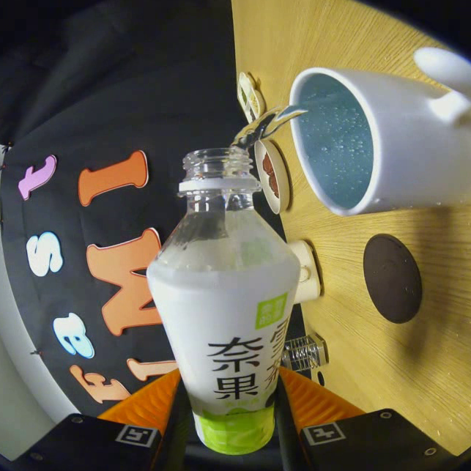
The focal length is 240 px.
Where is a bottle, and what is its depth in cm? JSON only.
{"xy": [225, 310], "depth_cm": 7.5}
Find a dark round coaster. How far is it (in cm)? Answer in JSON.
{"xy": [392, 277], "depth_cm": 21.9}
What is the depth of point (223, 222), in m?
0.082
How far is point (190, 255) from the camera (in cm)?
7.8
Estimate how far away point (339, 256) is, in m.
0.343
